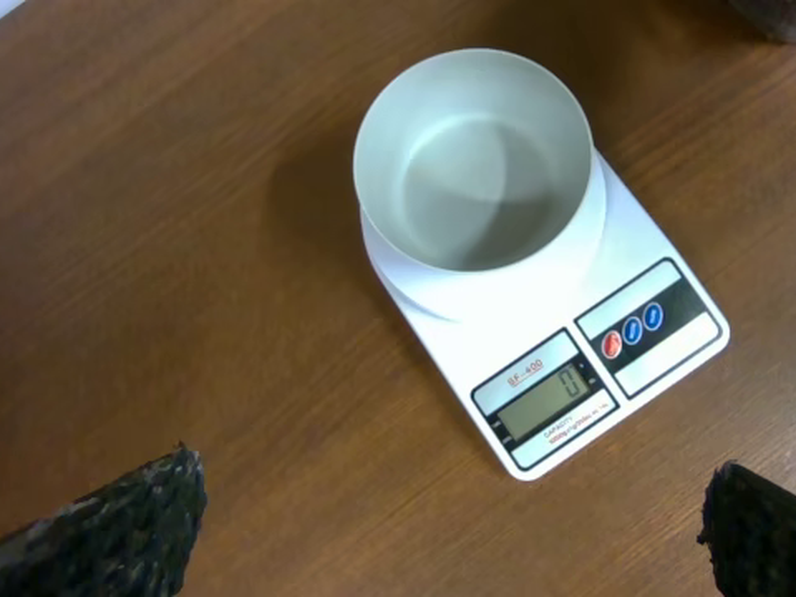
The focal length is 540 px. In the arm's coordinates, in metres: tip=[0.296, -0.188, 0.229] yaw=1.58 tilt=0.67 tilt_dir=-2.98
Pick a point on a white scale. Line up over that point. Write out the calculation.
White scale: pixel (556, 372)
Going straight down, the gripper lands at: (505, 437)
Gap right in the image ≈ 0.029 m
Gap up in the image ≈ 0.037 m
Image right, in the arm's axes = (cos(yaw), sin(yaw)) = (cos(1.58), sin(1.58)) = (-0.009, 1.000)
Image up, in the arm's axes = (-sin(yaw), cos(yaw)) = (-1.000, -0.009)
Move = gap right · image right + gap up · image up = 0.029 · (-0.009, 1.000) + 0.037 · (-1.000, -0.009) = (-0.037, 0.029) m
New position = tip + move = (0.296, -0.188) + (-0.037, 0.029) = (0.259, -0.159) m
Distance to move = √((-0.037)² + 0.029²) = 0.047 m
Lined up already (within 0.02 m)? 0.047 ≥ 0.02, so no
